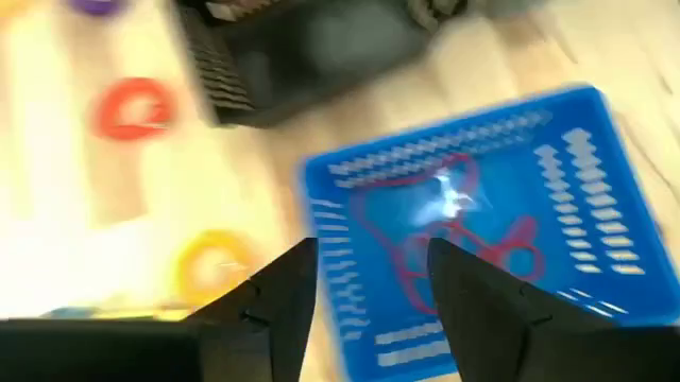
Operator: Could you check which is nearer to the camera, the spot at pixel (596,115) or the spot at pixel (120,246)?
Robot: spot at pixel (596,115)
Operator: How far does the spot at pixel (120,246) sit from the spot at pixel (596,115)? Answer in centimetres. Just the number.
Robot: 29.5
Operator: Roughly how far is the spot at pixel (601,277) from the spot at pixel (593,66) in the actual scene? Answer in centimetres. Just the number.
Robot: 13.7
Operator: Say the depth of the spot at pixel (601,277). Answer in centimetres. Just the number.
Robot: 18.2
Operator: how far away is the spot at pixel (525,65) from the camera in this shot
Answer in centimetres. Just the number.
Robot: 22.7
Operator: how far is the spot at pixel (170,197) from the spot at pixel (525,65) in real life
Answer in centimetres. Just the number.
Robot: 25.7
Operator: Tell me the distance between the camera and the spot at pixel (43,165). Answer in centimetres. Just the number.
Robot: 25.3
